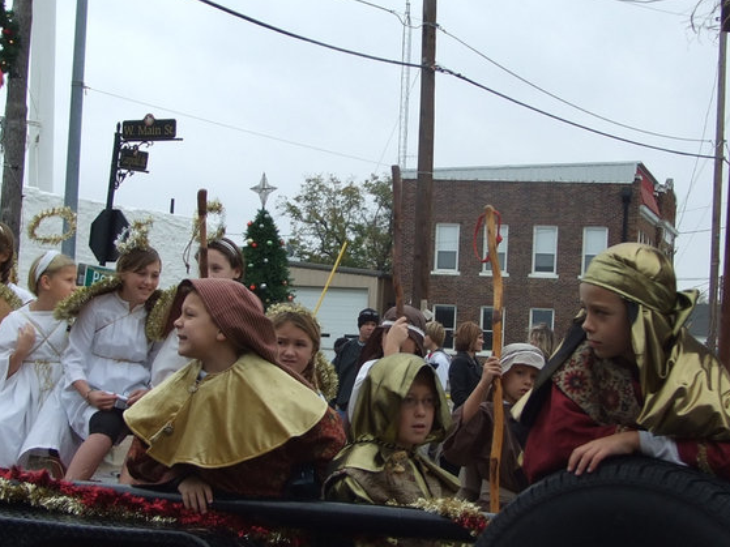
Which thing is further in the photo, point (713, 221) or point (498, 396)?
point (713, 221)

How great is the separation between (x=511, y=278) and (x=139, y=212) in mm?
25658

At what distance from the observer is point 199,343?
4138 millimetres

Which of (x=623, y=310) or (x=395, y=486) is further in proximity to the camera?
(x=395, y=486)

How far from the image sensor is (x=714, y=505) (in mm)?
3003

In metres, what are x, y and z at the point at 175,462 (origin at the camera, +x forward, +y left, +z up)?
(3.90, 0.55, -0.55)

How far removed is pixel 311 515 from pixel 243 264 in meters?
2.99

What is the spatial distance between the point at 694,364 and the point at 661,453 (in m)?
0.23

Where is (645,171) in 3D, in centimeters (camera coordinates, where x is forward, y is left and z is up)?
(5420, -1119, 404)

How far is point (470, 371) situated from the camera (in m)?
10.4

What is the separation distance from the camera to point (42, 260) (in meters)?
6.39

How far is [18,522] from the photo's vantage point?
3.78 metres

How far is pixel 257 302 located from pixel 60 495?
88 cm

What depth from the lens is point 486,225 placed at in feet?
12.6

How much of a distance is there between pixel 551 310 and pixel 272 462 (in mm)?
49005

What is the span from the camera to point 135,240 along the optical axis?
243 inches

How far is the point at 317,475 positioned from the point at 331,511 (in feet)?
2.16

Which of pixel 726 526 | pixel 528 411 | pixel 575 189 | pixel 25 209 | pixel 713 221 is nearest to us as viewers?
pixel 726 526

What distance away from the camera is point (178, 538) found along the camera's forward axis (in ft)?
11.7

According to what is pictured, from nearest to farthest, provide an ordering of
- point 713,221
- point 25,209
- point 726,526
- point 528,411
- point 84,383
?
1. point 726,526
2. point 528,411
3. point 84,383
4. point 713,221
5. point 25,209

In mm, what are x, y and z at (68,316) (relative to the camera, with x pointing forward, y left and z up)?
(5984, 1311, -192)

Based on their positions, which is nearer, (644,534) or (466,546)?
(644,534)

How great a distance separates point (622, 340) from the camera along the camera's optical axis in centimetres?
337
